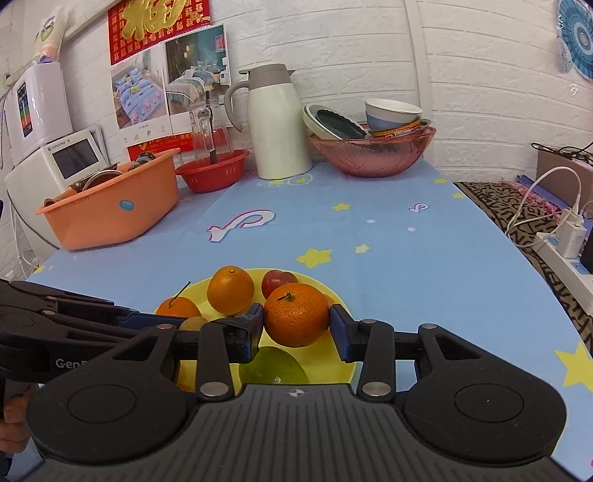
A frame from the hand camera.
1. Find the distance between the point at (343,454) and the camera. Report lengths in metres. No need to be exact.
0.04 m.
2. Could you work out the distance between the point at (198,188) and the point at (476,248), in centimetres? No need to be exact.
55 cm.
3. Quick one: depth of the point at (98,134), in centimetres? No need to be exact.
70 cm.
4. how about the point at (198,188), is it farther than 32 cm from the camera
Yes.
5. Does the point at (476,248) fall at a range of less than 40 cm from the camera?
Yes.
